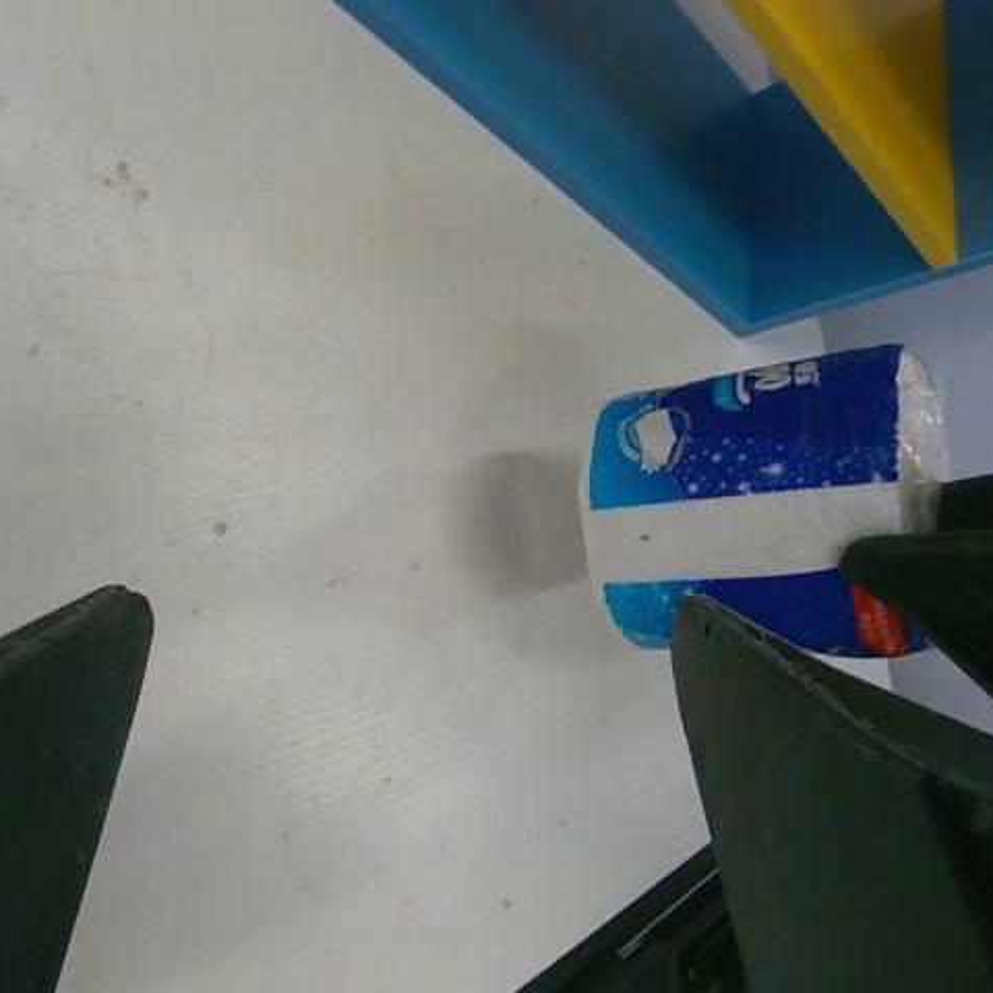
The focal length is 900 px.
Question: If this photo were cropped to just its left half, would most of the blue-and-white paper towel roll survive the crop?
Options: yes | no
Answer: no

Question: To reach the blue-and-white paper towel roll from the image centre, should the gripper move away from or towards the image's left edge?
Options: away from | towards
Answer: away from

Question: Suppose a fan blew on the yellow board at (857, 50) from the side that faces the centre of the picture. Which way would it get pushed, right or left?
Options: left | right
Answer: right

